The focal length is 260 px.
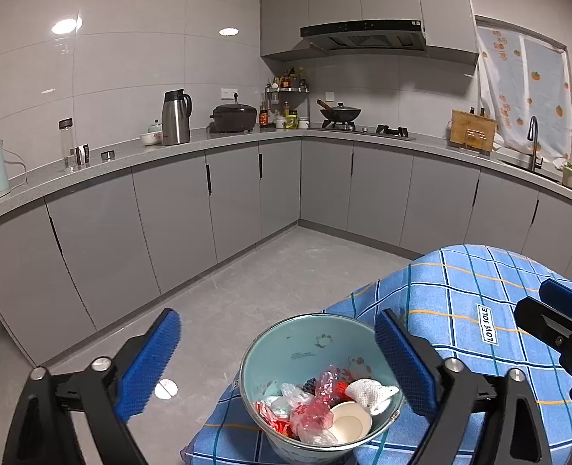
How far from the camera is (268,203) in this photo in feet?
5.657

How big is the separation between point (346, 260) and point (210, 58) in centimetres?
179.5

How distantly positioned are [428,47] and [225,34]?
1.537 m

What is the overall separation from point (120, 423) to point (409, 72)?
2.322 m

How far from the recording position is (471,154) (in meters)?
1.265

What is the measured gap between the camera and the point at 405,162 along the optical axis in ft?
4.725

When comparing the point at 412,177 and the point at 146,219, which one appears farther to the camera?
the point at 412,177

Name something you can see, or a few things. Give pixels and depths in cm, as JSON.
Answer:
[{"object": "white paper cup", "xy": [349, 422], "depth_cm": 27.4}, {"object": "white knitted scrap", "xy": [372, 392], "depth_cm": 29.1}]

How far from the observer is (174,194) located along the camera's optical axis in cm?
112.2

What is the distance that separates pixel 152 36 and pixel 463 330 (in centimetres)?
201.8

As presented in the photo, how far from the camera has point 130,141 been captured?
1.324 meters

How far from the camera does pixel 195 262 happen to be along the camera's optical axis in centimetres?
134.6

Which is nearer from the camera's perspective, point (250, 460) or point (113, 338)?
point (250, 460)

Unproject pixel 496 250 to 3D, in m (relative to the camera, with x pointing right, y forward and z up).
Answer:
(0.588, 0.539, -0.044)

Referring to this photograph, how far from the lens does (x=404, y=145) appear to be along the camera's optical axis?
1387 millimetres

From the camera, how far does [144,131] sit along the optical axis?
1396mm

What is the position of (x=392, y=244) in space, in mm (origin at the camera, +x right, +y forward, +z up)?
(742, 1692, -78)

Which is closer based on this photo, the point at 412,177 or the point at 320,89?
the point at 412,177
